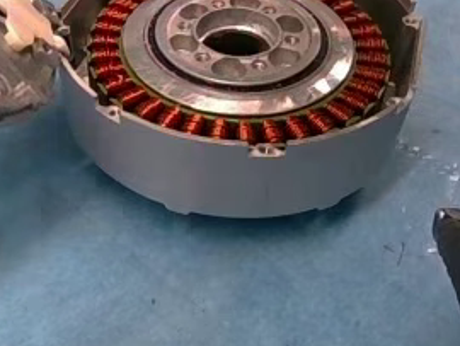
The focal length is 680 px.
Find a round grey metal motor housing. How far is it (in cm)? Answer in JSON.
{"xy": [193, 173], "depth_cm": 14.5}
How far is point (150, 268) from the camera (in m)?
0.155
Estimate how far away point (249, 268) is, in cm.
15.6
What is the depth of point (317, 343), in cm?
14.2
